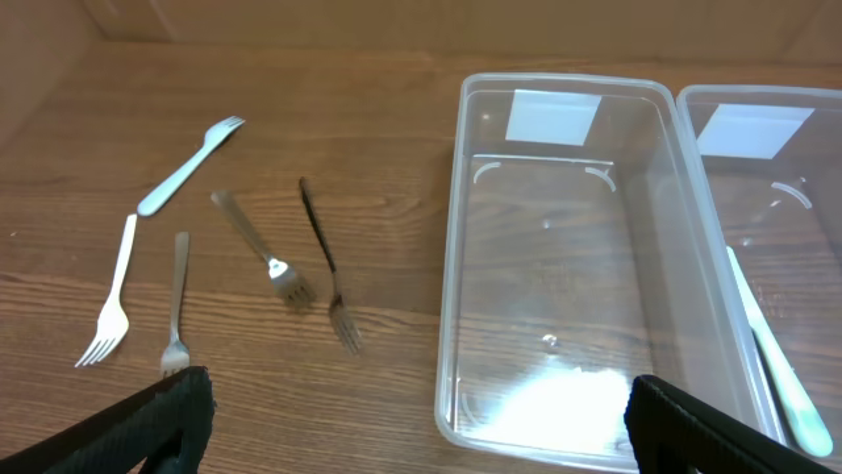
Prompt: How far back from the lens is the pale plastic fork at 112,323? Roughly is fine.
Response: 15 in

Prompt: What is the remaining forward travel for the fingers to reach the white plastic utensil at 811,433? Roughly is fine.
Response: 6 in

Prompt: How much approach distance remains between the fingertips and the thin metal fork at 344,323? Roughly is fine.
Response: 9 in

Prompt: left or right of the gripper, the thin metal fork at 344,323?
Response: Left

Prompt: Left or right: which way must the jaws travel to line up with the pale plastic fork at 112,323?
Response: Left

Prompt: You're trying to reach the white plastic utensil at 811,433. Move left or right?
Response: Right

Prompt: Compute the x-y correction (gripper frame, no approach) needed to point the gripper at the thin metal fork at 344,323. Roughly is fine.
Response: Left by 3 in; down by 6 in

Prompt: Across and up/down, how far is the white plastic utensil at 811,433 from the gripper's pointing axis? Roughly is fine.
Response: Right by 11 in; down by 8 in

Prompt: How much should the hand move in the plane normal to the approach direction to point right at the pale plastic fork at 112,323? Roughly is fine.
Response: Left by 11 in; down by 6 in

